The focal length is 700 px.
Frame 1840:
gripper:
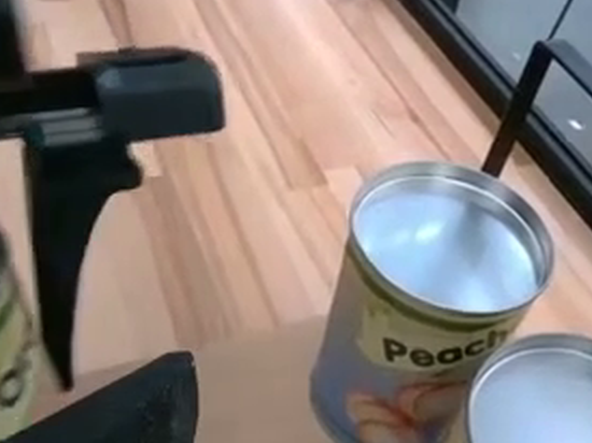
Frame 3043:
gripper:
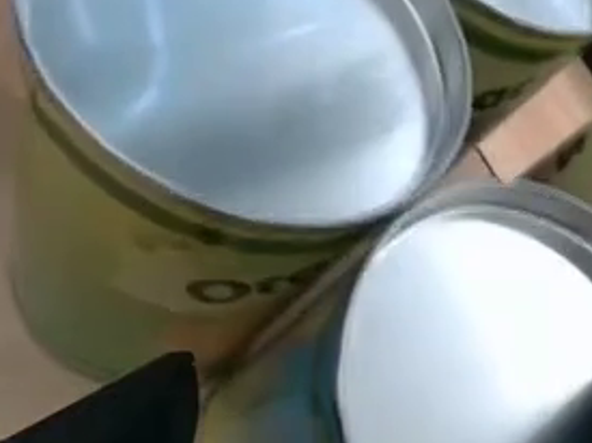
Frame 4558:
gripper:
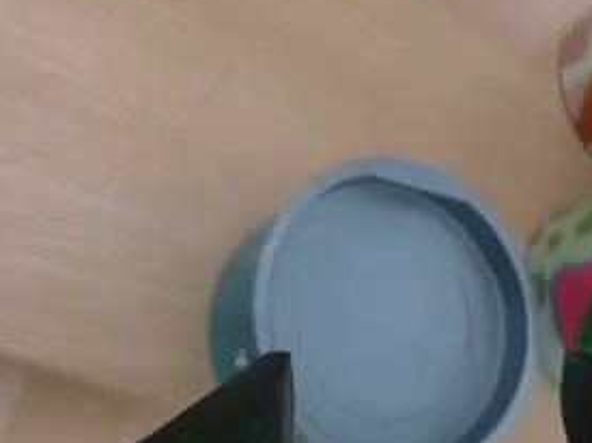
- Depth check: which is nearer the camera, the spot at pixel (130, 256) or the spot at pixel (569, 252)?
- The spot at pixel (130, 256)
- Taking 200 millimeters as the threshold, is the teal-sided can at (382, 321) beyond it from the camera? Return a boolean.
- False
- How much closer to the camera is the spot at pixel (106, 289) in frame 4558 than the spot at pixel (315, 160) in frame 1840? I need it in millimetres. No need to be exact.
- 314 millimeters
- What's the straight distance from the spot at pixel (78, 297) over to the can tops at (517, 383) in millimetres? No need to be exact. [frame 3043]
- 78 millimeters
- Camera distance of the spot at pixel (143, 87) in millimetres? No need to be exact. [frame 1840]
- 183 millimeters
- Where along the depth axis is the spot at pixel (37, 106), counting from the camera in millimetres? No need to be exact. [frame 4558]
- 150 millimeters
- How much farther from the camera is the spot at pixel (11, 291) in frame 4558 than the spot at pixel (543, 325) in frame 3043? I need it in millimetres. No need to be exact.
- 41 millimeters
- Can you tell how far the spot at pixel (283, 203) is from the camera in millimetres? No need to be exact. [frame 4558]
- 166 millimeters
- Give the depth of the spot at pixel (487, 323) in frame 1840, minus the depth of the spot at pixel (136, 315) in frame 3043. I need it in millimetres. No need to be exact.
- 81 millimeters
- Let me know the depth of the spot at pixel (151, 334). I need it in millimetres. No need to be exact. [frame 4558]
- 147 millimeters
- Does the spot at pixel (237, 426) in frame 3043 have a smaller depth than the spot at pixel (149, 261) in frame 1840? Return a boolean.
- True
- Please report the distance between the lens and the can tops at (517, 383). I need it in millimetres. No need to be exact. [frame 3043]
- 93 millimeters
